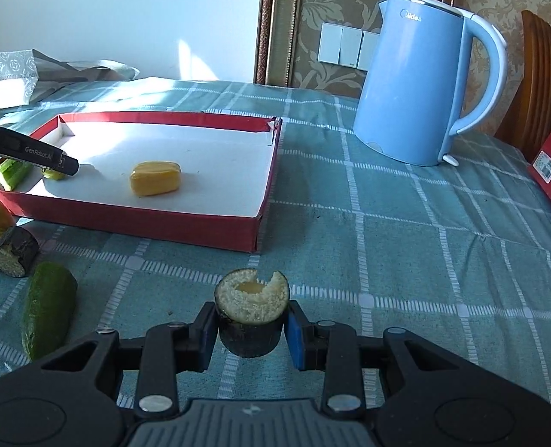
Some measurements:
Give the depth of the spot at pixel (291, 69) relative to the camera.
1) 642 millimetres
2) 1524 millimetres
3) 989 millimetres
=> 1
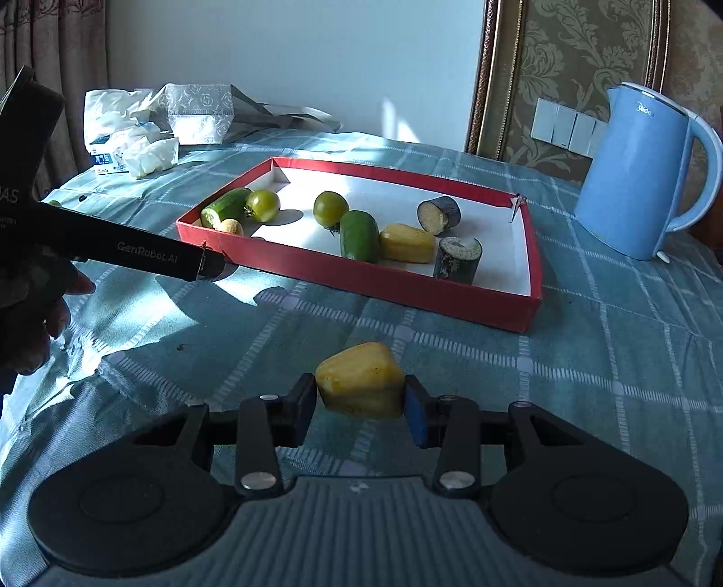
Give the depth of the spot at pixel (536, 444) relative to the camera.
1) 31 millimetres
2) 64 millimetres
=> 2
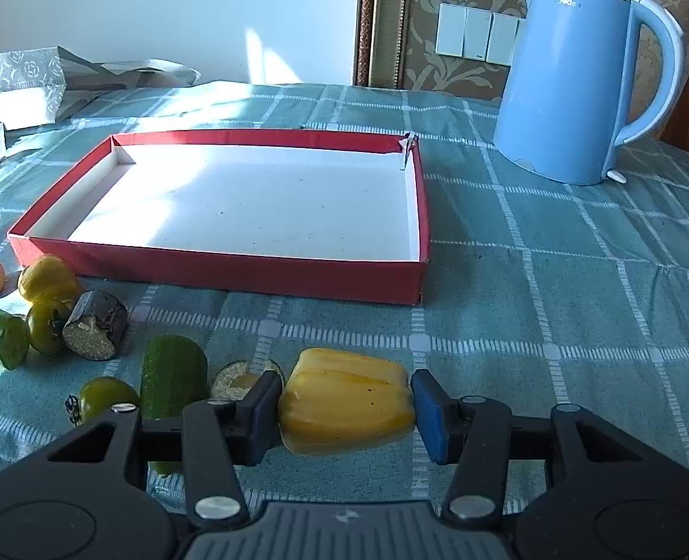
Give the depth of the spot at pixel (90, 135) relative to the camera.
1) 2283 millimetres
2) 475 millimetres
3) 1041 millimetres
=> 2
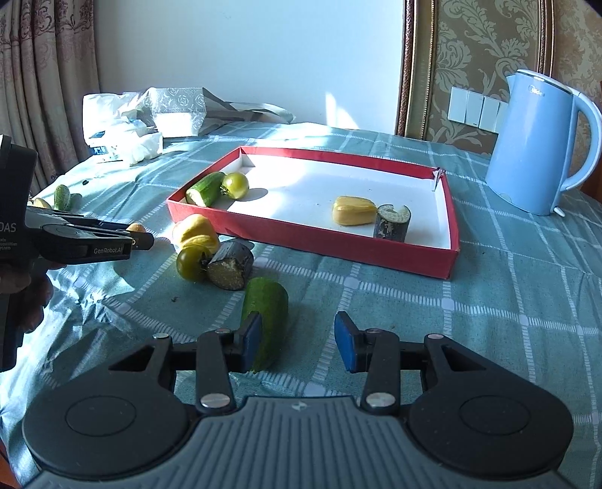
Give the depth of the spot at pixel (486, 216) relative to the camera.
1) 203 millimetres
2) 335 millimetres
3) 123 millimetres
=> 2
